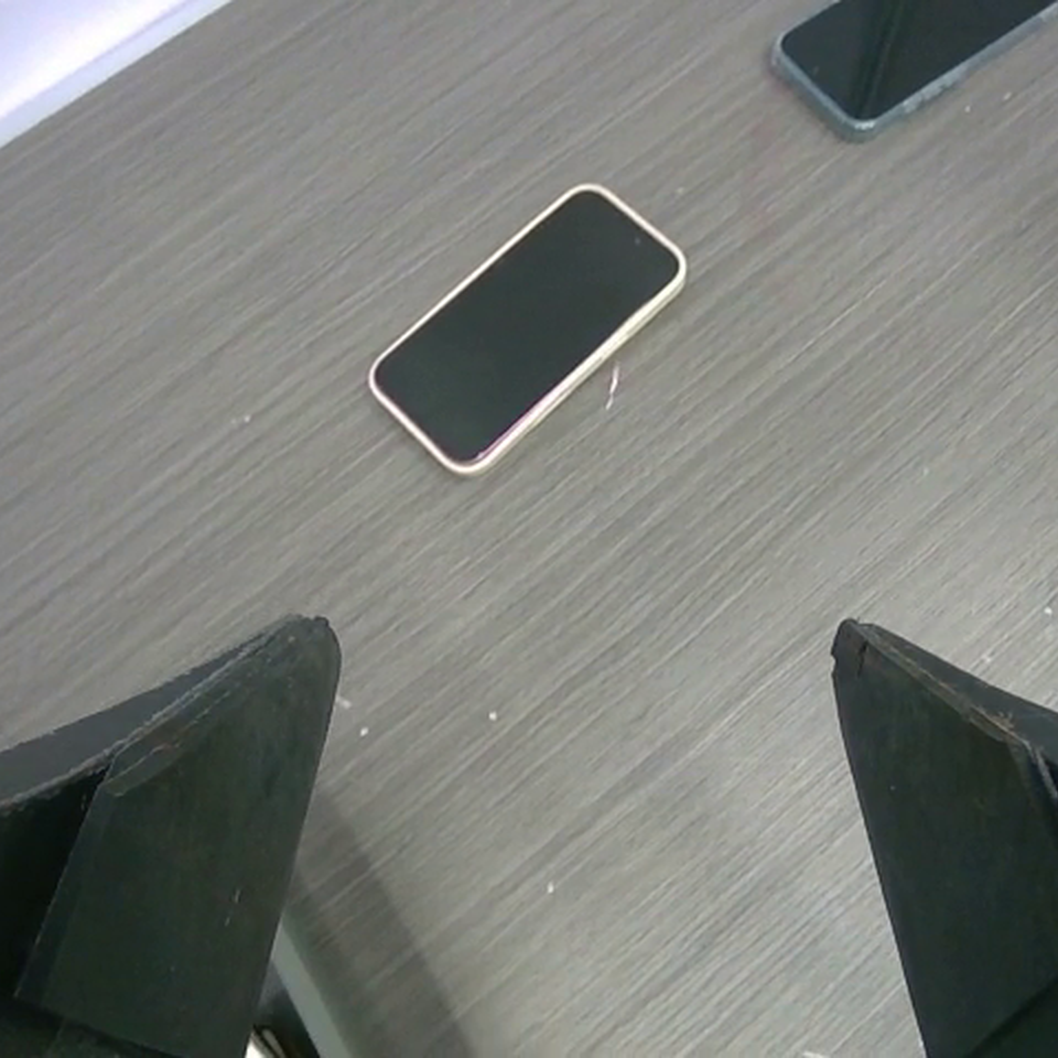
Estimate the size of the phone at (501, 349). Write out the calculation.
Actual size ≈ 15.2 cm
Endpoints: (411, 432), (644, 220)
Apparent size = √((644 - 411)² + (432 - 220)²) = 315 px
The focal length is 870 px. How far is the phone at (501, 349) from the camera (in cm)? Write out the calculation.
Depth = focal length × actual size / apparent size = 870 × 15.2 / 315 = 42.0 cm
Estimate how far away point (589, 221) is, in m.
0.418
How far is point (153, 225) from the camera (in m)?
0.447
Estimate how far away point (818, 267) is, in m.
0.416
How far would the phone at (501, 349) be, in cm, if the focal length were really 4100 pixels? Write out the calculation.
Depth = focal length × actual size / apparent size = 4100 × 15.2 / 315 = 197.8 cm
